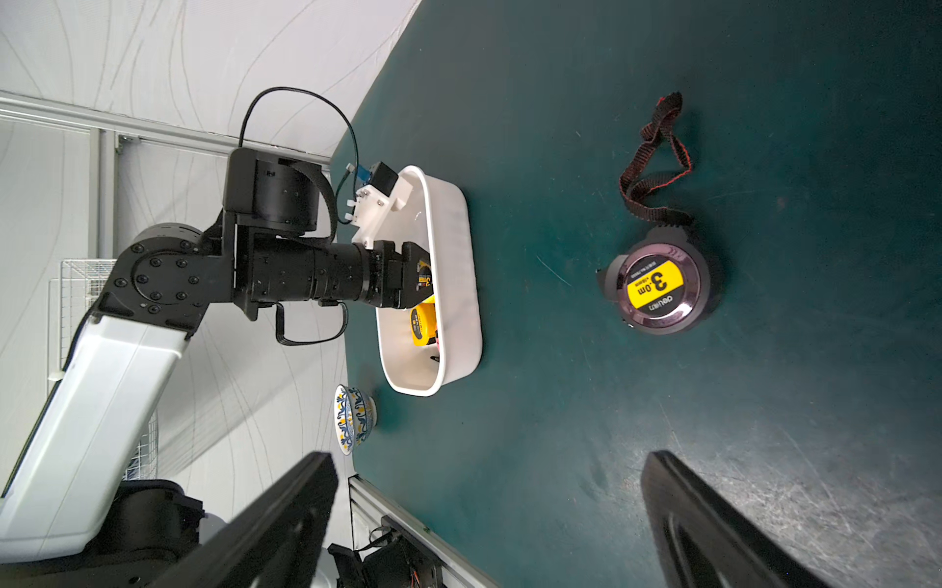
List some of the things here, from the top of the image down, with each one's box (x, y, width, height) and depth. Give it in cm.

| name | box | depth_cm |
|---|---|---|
| black tape measure | [598, 93, 120, 241] | 19.9 |
| yellow tape measure | [410, 302, 27, 44] | 43.8 |
| blue patterned bowl | [335, 385, 41, 70] | 59.0 |

